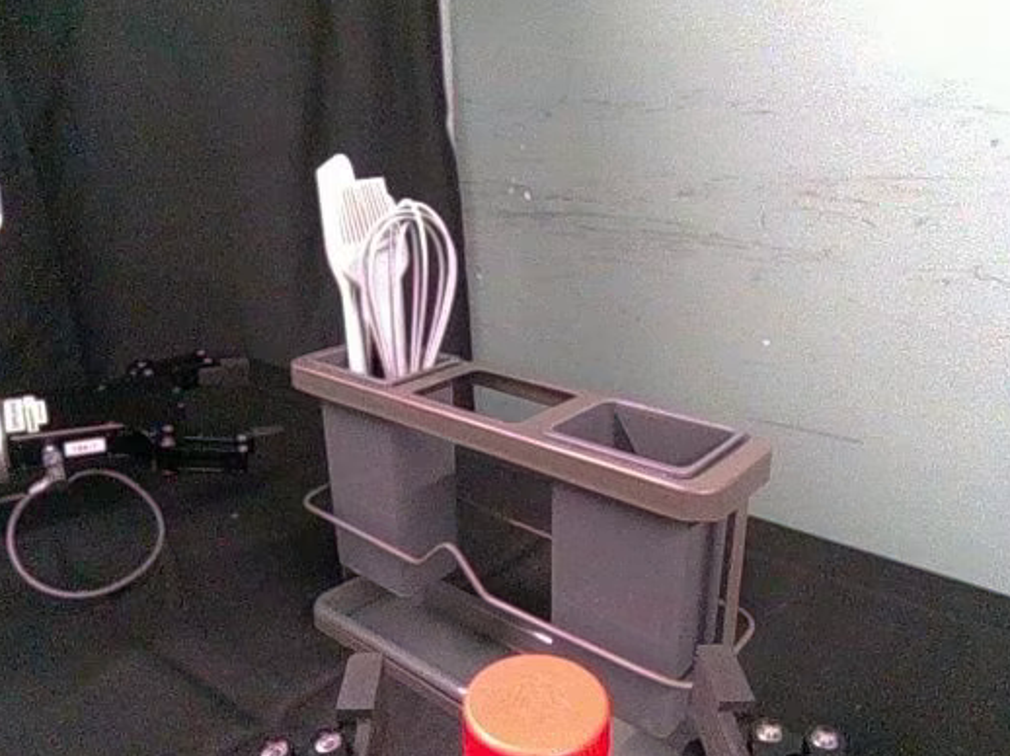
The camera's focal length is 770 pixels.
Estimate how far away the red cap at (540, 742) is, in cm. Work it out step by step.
Actual span ≈ 2.8 cm
Opposite edges: (461, 742), (611, 742)
Span in pixels = 611 - 461 = 150 px
Distance from the camera = focal length · actual span / span in pixels = 770 · 2.8 / 150 = 14.4 cm
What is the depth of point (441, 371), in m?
0.374
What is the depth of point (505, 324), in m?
1.048
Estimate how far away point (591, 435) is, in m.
0.320
